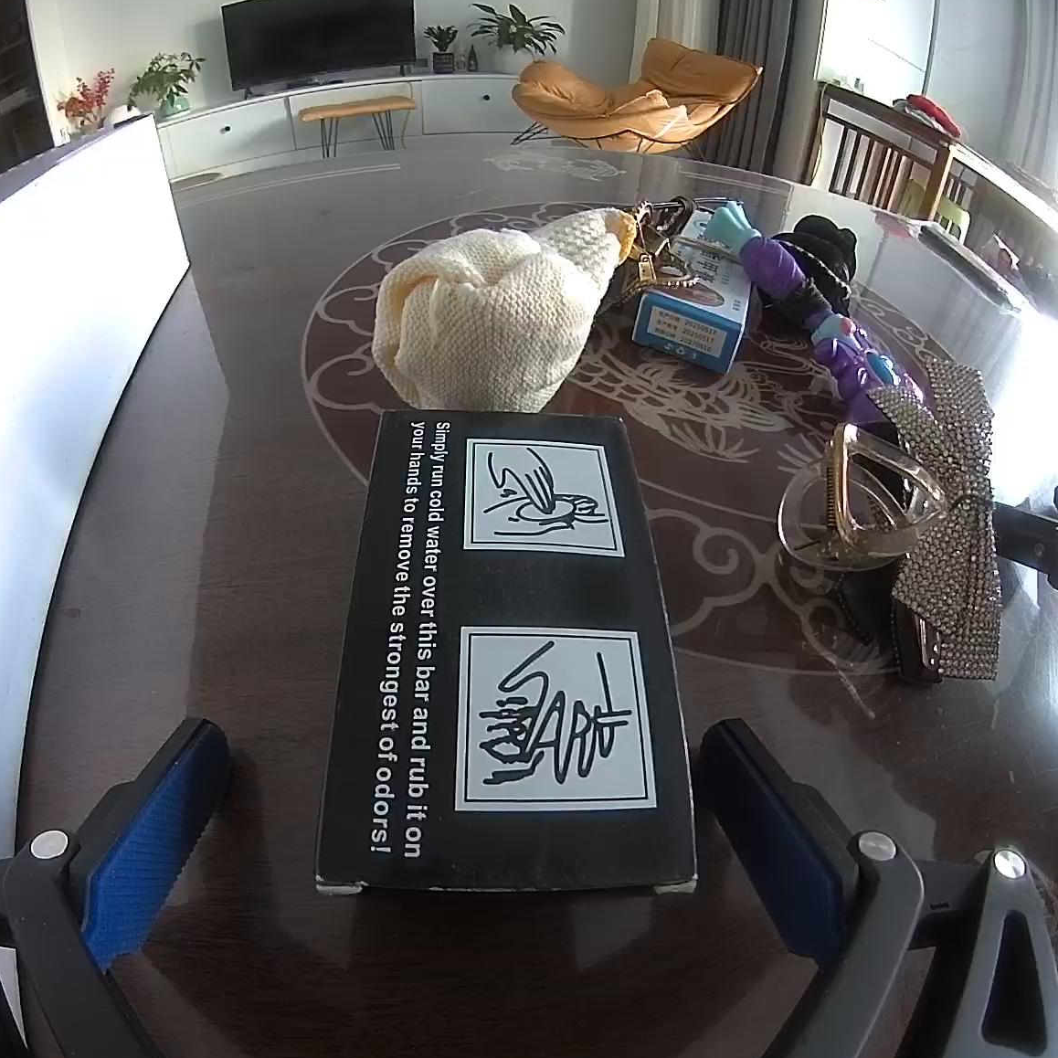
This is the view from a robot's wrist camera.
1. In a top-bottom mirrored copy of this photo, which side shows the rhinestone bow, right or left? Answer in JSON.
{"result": "right"}
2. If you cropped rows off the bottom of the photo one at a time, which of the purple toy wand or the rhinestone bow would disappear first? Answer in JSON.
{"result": "the rhinestone bow"}
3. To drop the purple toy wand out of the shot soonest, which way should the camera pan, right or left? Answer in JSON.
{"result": "left"}
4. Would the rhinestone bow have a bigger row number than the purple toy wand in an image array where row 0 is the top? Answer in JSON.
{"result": "yes"}
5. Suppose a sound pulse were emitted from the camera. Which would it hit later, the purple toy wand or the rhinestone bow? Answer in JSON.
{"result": "the purple toy wand"}
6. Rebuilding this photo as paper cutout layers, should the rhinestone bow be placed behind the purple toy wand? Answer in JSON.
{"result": "no"}
